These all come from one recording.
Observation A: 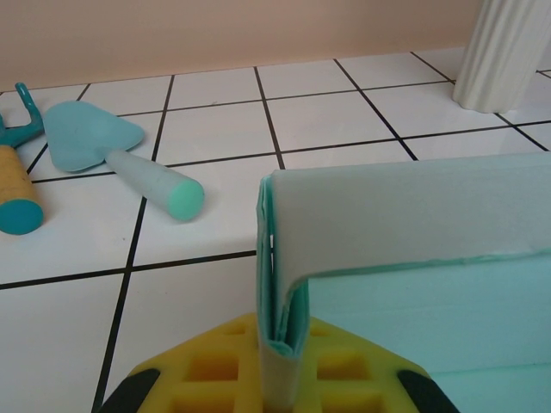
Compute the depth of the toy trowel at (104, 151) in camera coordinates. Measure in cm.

about 26.6 centimeters

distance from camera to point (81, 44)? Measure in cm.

about 40.7 centimeters

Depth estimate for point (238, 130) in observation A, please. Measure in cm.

about 30.1 centimeters

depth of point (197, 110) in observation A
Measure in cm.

about 33.5 centimeters

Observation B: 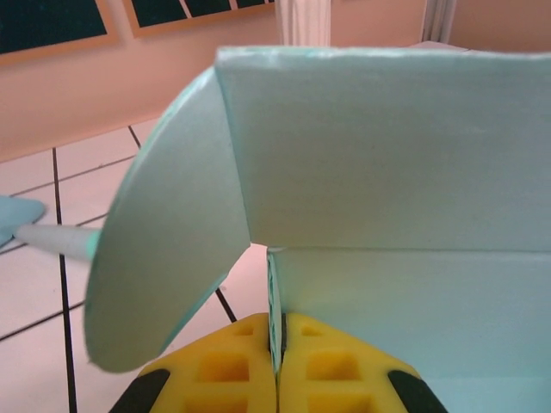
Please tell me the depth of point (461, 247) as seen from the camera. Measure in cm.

about 8.0 centimeters

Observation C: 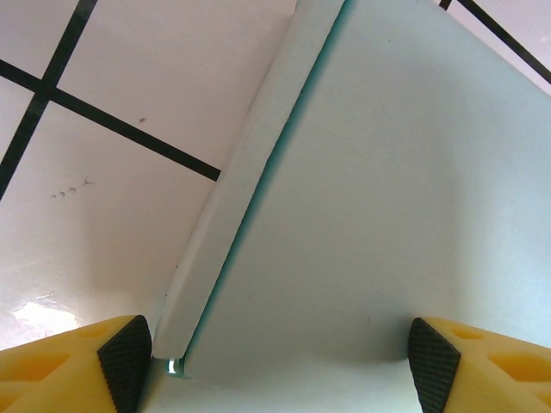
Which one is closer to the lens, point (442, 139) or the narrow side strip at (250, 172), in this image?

the narrow side strip at (250, 172)

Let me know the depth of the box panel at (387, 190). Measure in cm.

about 10.8 centimeters

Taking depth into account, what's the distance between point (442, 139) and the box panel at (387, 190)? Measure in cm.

about 3.0 centimeters

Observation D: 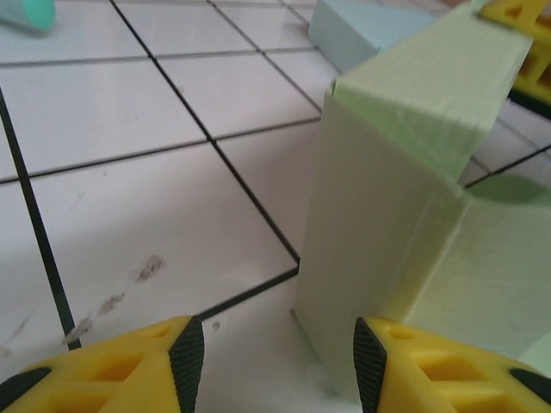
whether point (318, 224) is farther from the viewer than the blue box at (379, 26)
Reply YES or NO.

NO

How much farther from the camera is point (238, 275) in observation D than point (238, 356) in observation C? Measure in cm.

6.9 centimeters

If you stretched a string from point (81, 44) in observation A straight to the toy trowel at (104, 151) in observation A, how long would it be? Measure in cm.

about 23.1 centimeters

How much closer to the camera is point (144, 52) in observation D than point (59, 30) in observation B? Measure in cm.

16.4 centimeters

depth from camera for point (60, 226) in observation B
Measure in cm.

about 27.7 centimeters

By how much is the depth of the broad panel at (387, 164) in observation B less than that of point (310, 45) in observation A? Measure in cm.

37.4 centimeters

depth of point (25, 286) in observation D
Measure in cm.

about 13.0 centimeters

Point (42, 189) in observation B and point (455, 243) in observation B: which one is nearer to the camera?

point (455, 243) in observation B

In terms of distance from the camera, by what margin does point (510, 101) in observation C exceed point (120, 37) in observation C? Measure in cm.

about 3.5 centimeters

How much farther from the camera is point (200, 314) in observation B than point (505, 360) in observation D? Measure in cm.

16.2 centimeters

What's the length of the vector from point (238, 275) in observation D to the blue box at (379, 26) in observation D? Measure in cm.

about 27.6 centimeters

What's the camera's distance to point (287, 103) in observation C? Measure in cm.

about 9.8 centimeters

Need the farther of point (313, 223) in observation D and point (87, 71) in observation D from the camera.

point (87, 71) in observation D

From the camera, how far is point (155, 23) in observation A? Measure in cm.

about 40.5 centimeters

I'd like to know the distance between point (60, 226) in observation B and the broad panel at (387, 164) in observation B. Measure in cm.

about 29.0 centimeters

